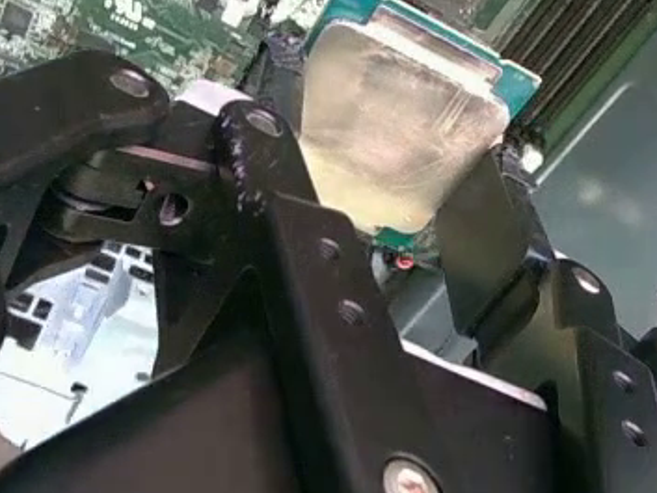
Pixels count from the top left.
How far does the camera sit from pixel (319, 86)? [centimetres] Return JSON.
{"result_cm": 13.9}

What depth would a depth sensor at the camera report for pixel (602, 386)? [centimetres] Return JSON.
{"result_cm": 9.1}

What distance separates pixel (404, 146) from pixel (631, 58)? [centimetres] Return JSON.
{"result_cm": 18.5}

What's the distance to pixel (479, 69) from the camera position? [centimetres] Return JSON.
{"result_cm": 14.0}

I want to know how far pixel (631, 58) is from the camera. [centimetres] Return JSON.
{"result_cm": 28.9}

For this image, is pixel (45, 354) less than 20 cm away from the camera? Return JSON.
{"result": false}

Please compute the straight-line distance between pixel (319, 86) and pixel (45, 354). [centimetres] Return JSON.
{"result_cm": 21.0}

